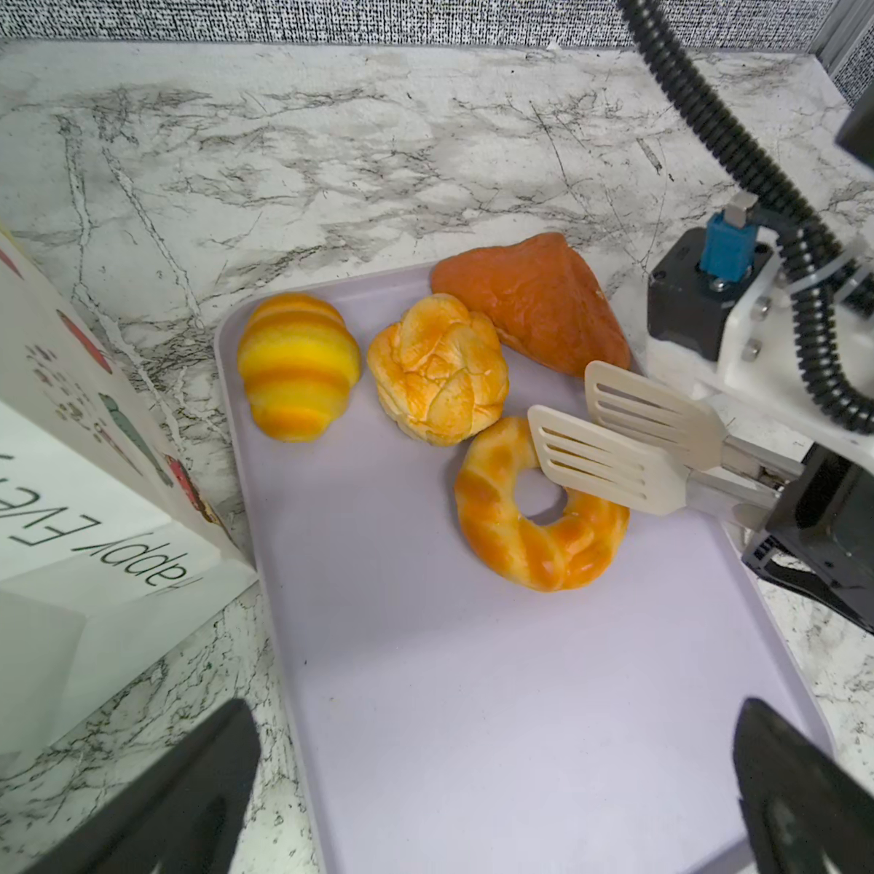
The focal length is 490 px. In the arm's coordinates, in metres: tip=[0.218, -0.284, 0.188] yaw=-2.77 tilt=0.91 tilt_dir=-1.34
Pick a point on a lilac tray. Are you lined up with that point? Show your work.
Lilac tray: at (452, 682)
Going straight down, the gripper lands at: (423, 702)
Error right in the image ≈ 0.015 m
Error up in the image ≈ 0.009 m
Image right, in the arm's axes = (cos(yaw), sin(yaw)) = (cos(-2.77), sin(-2.77)) = (-0.932, -0.363)
Image up, in the arm's axes = (-sin(yaw), cos(yaw)) = (0.363, -0.932)
Move = error right × image right + error up × image up = 0.015 × (-0.932, -0.363) + 0.009 × (0.363, -0.932) = (-0.011, -0.014) m
Target = tip + move = (0.218, -0.284) + (-0.011, -0.014) = (0.207, -0.298) m
Length of the move = √((-0.011)² + (-0.014)²) = 0.018 m
Lined up (within 0.02 m)? 0.018 < 0.02, so yes
